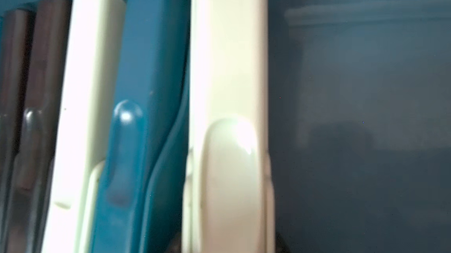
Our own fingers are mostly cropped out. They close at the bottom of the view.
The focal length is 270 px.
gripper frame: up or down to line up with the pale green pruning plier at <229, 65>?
Go up.
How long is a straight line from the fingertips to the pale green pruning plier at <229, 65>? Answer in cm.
That's about 6.1 cm.
